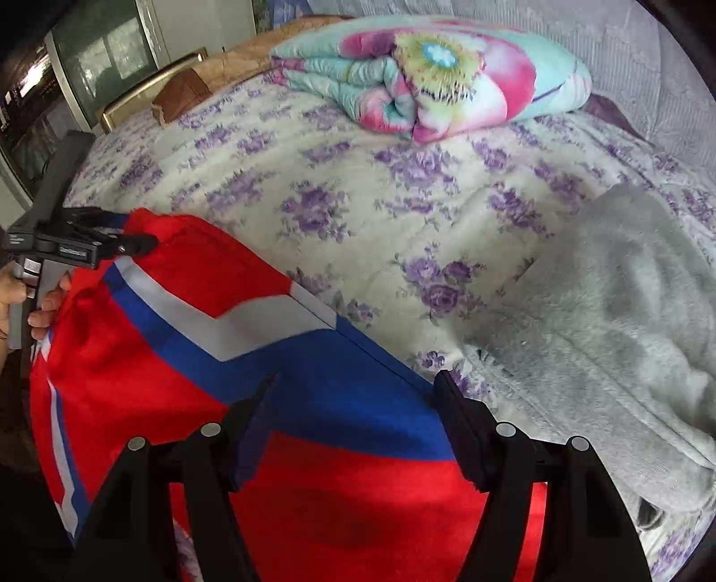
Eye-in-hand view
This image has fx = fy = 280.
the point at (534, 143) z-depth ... 238 millimetres
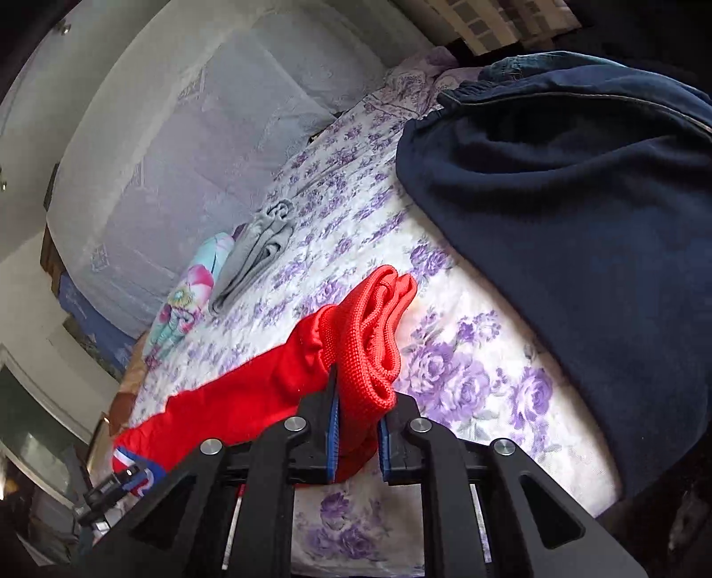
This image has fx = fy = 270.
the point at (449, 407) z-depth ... 105 millimetres
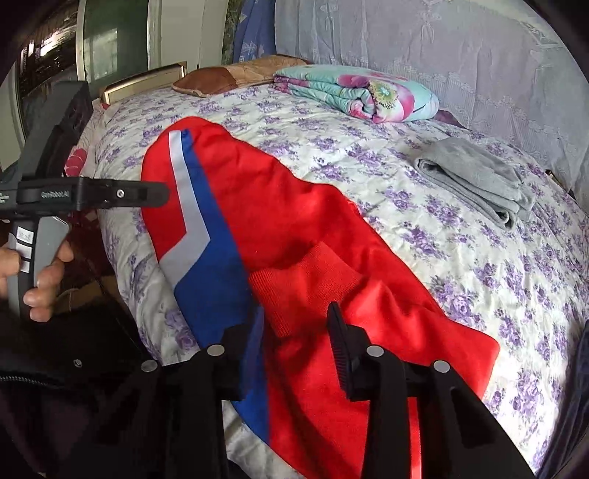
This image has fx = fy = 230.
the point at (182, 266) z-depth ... 166 millimetres
